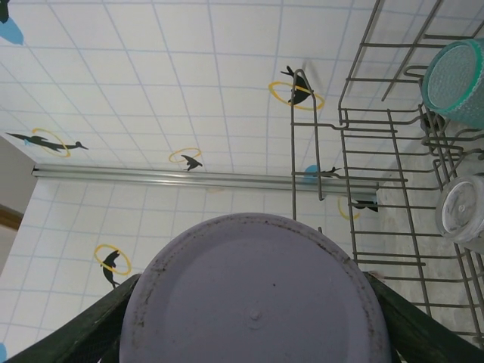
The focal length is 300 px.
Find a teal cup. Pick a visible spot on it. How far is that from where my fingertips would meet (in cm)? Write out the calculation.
Where the fingertips would meet: pixel (251, 290), depth ≈ 9.5 cm
Teal cup: pixel (457, 76), depth ≈ 22.0 cm
Ahead = object depth - fingertip depth = 22.0 - 9.5 = 12.5 cm
Right of the fingertips ≈ 15.8 cm
Down from the fingertips ≈ -11.5 cm
Total distance = sqrt(ahead^2 + right^2 + down^2) = sqrt(12.5^2 + 15.8^2 + (-11.5)^2) = 23.2 cm
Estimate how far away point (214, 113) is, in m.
0.579
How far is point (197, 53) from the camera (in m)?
0.449
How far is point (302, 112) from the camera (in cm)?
55.7
